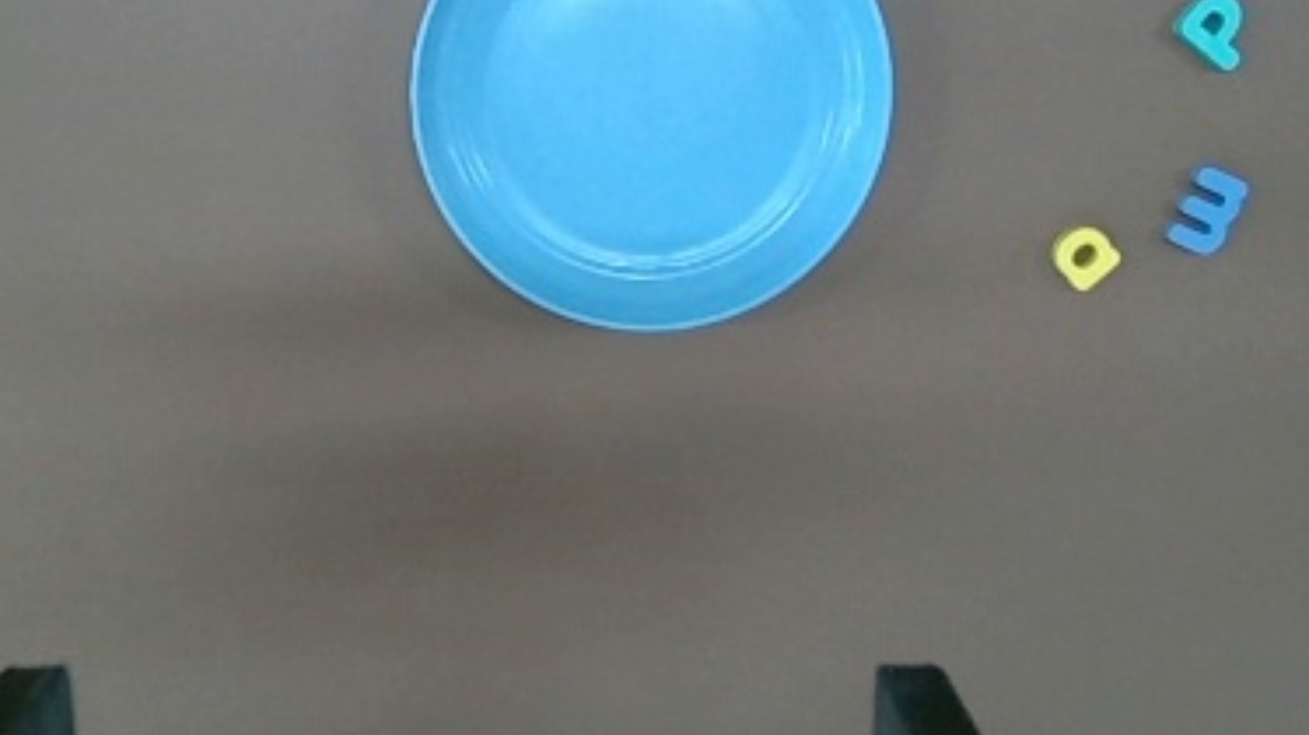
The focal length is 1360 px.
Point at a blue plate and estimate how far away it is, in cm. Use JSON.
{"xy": [649, 61], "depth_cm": 57.1}
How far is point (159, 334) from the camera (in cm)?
59.3
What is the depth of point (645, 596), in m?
0.618
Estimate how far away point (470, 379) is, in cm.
60.0
